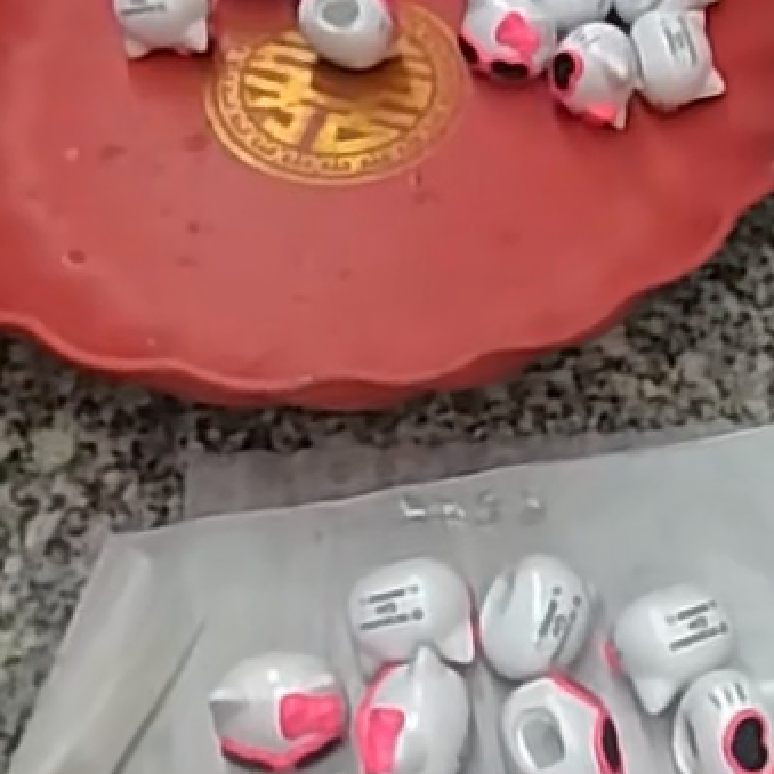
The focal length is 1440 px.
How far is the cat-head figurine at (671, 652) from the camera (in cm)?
28.6
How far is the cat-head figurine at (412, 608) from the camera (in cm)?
28.9
